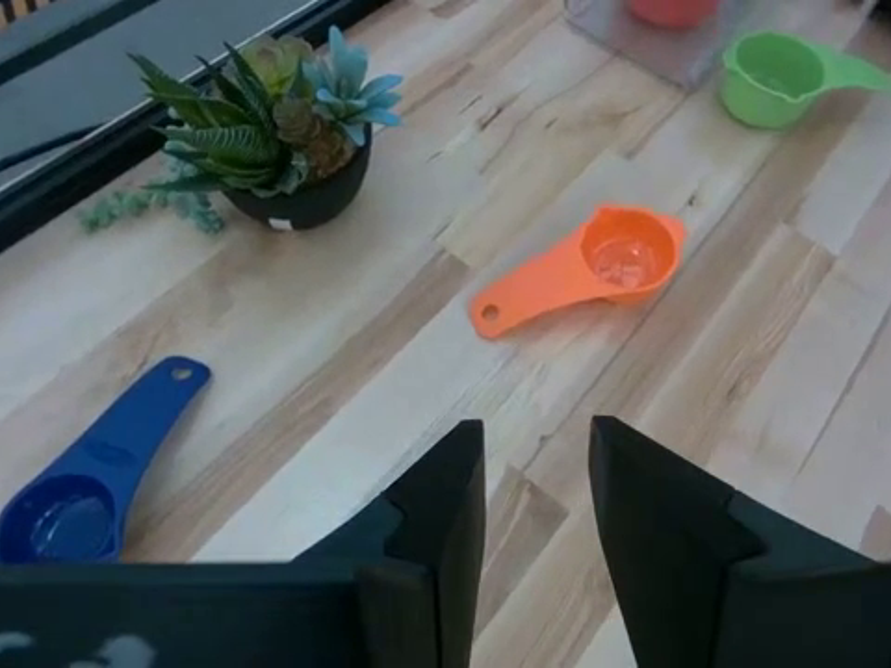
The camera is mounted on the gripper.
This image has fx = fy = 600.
Question: How far in the gripper's pointing direction does the spiky green potted plant @ [271, 136] lie beyond the fingertips?
[A] 12.9 centimeters
[B] 22.3 centimeters
Answer: B

Question: Tell me the distance between the camera and the small orange plastic cup @ [613, 262].
[A] 38.7 centimeters
[B] 57.9 centimeters
Answer: A

Question: How much should the hand move in the plane at right angles to the fingers to point right at the spiky green potted plant @ [271, 136]?
[A] 11.7 centimeters left / 4.9 centimeters up
[B] 11.7 centimeters left / 4.9 centimeters down
[C] 11.7 centimeters right / 4.9 centimeters down
[D] 11.7 centimeters right / 4.9 centimeters up
Answer: A

Question: In image terms, is the small orange plastic cup @ [613, 262] left of the end effector?
[A] No
[B] Yes
Answer: A

